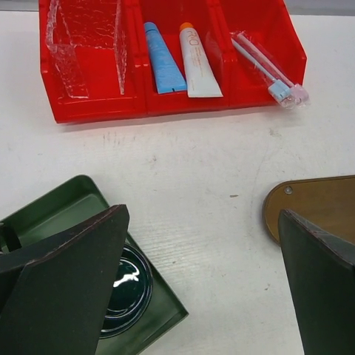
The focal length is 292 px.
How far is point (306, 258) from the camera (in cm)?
10.3
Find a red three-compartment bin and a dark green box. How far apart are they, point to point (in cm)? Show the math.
Red three-compartment bin: pixel (87, 111), depth ≈ 38.6 cm
Dark green box: pixel (72, 200), depth ≈ 36.8 cm
Gap across the image ≈ 11.8 cm
Depth gap = 38.6 - 36.8 = 1.8 cm
Straight-line distance = sqrt(gap across the image^2 + depth gap^2) = sqrt(11.8^2 + 1.8^2) = 11.9 cm
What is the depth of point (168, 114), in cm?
44.2
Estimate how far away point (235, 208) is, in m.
0.411
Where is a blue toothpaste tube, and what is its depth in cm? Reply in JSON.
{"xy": [163, 67], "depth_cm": 41.9}
